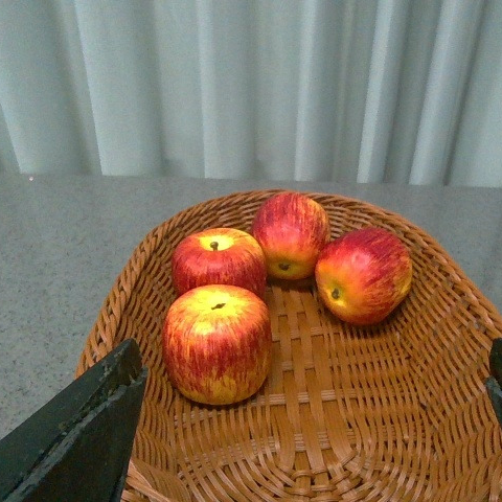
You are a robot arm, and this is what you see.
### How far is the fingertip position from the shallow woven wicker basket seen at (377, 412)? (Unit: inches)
7.1

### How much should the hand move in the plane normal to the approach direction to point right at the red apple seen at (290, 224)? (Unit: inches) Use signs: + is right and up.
[0.3, -3.1]

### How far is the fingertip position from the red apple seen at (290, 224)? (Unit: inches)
9.7

